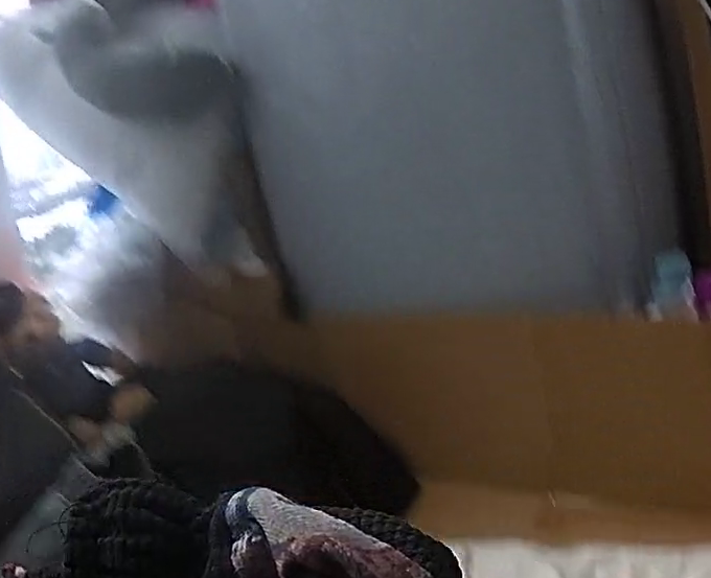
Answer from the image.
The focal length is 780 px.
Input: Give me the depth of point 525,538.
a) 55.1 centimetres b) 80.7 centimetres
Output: b)
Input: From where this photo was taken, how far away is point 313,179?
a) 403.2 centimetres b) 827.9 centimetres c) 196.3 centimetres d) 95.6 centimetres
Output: d)
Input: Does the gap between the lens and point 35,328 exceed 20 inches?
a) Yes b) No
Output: a)
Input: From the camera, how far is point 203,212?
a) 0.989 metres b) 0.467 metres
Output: a)
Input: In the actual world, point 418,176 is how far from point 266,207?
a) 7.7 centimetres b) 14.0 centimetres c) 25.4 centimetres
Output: c)
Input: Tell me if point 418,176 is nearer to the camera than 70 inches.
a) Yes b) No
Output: a)
